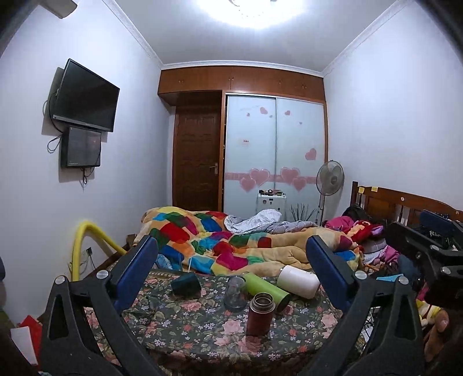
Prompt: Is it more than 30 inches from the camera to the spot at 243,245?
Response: yes

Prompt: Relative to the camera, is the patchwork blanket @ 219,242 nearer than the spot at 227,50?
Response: yes

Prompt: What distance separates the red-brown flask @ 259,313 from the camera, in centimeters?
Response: 31.1 centimeters

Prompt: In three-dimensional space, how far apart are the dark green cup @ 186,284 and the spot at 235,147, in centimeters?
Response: 213.0 centimeters

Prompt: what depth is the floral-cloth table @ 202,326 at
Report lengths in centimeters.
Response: 35.8 centimeters

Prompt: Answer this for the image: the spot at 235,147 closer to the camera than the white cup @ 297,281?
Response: no

